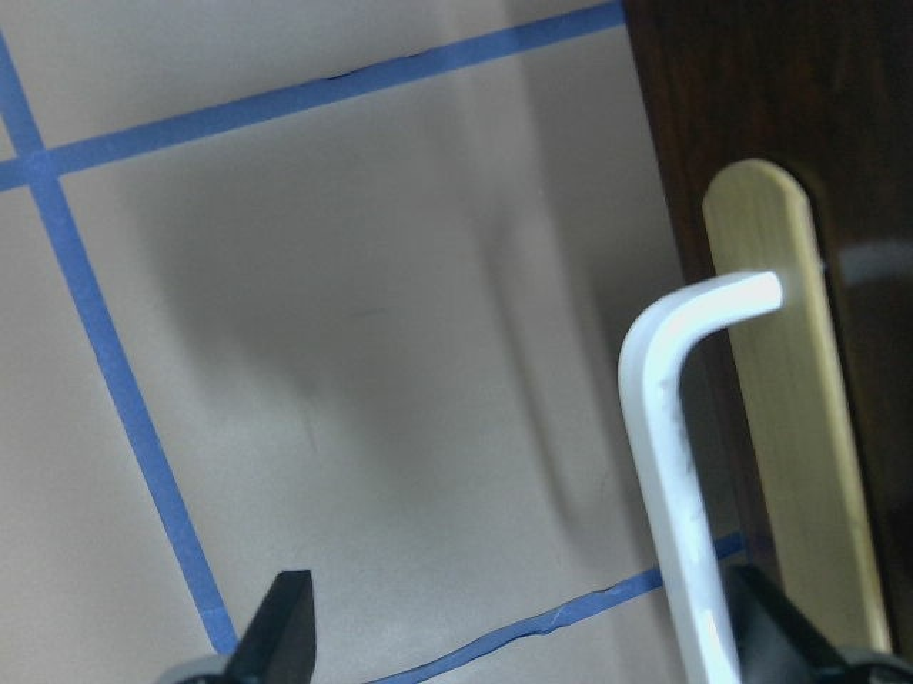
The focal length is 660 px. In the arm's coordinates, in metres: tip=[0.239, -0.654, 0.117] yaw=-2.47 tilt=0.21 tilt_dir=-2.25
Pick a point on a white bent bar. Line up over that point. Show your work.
White bent bar: at (664, 334)
Spot straight below the gripper: (433, 461)
Offset right in the image ≈ 0.025 m
Offset up in the image ≈ 0.061 m
Image right, in the arm's axes = (cos(yaw), sin(yaw)) = (cos(-2.47), sin(-2.47)) = (-0.783, -0.622)
Image up, in the arm's axes = (-sin(yaw), cos(yaw)) = (0.622, -0.783)
Move = offset right × image right + offset up × image up = 0.025 × (-0.783, -0.622) + 0.061 × (0.622, -0.783) = (0.018, -0.063) m
New position = tip + move = (0.239, -0.654) + (0.018, -0.063) = (0.257, -0.717) m
Distance to move = √(0.018² + (-0.063)²) = 0.066 m
Lined up before moving (within 0.02 m)? 0.066 ≥ 0.02, so no
